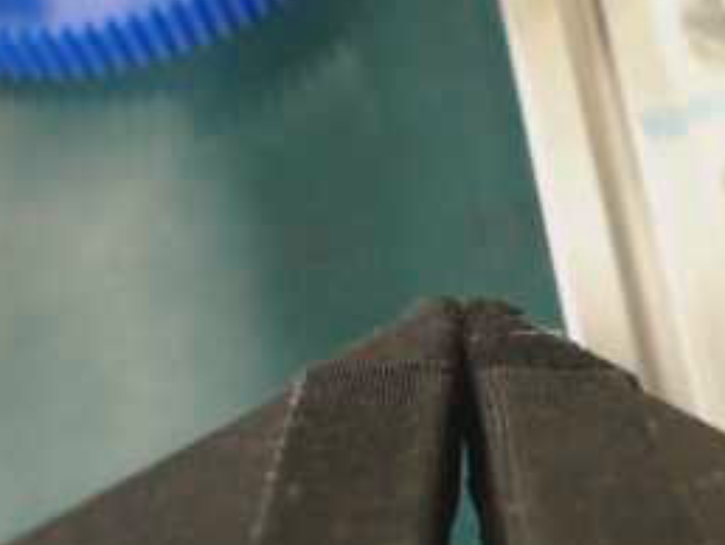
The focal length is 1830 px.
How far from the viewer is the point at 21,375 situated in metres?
0.350

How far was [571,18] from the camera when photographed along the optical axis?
13.28 inches

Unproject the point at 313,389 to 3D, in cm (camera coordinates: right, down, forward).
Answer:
(-0.3, 0.8, 12.9)

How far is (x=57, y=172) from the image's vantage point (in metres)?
0.371

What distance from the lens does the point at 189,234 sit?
357 millimetres

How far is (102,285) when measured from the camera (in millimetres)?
356

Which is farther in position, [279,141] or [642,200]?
[279,141]

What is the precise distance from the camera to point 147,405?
0.340 metres

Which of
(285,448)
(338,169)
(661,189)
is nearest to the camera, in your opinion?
(285,448)

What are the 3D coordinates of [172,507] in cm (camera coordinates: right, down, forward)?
(-1.1, 1.4, 10.7)

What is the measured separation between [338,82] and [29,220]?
67mm

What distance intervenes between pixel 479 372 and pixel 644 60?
20.0 centimetres

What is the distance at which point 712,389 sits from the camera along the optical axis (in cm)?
29.4

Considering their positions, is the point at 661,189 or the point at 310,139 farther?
the point at 310,139

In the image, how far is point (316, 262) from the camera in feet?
1.139

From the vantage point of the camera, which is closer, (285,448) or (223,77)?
(285,448)

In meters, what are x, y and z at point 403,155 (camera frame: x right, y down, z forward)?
(0.008, -0.023, 0.355)

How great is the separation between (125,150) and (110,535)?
27.3cm

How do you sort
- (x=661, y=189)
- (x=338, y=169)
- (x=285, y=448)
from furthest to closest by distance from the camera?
(x=338, y=169) → (x=661, y=189) → (x=285, y=448)

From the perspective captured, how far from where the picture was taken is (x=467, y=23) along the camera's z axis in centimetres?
36.7

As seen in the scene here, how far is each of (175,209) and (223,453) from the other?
248mm

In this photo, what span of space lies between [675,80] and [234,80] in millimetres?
96
